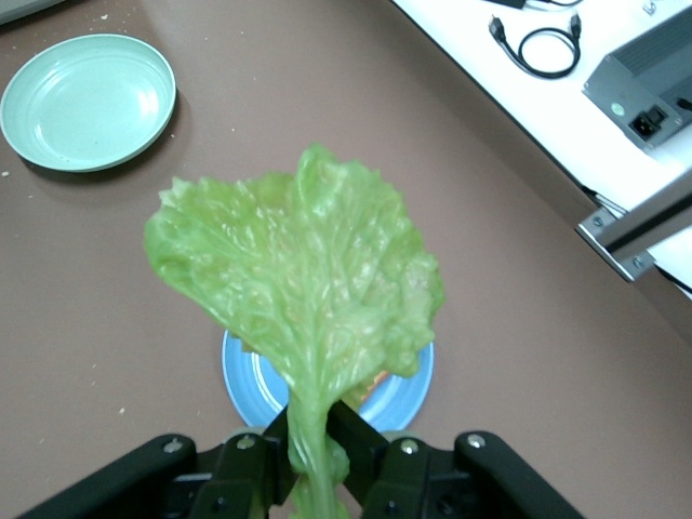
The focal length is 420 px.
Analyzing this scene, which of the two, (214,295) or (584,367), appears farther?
(584,367)

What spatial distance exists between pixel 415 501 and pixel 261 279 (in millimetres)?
83

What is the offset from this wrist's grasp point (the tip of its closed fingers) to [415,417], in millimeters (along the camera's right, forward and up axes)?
(76, 246, -94)

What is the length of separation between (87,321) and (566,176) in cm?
56.8

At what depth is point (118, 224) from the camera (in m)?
0.47

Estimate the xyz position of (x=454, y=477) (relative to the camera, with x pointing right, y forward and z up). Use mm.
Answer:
(26, 101, -53)

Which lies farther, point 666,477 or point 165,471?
point 666,477

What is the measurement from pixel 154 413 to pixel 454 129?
18.44 inches

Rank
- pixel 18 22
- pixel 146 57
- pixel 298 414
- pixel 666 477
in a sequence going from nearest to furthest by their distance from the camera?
pixel 298 414 < pixel 666 477 < pixel 146 57 < pixel 18 22

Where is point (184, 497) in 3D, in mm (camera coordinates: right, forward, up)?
(-40, 101, -57)

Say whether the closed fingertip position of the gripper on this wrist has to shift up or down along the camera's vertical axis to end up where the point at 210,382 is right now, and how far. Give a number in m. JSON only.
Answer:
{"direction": "down", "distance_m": 0.061}

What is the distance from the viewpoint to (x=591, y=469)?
395 mm

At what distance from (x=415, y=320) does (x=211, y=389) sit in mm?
330

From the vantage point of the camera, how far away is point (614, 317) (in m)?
0.45

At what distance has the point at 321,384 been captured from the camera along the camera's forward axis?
13.1 centimetres

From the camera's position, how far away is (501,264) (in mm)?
466

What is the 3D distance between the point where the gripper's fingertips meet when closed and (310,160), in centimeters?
10.0

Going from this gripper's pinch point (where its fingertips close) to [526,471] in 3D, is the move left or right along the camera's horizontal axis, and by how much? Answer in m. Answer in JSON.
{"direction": "right", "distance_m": 0.051}

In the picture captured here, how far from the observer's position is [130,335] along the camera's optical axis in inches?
16.94

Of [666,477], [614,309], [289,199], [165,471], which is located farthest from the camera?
[614,309]

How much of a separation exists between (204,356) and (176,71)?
1.243 feet

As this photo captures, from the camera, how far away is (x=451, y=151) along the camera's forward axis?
51.6 cm

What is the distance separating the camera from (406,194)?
1.621 ft

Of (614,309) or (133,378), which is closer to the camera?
(133,378)

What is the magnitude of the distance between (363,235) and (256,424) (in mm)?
287

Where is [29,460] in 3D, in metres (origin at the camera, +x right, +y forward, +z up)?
(-0.299, 0.389, -0.186)

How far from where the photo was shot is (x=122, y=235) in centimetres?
46.9
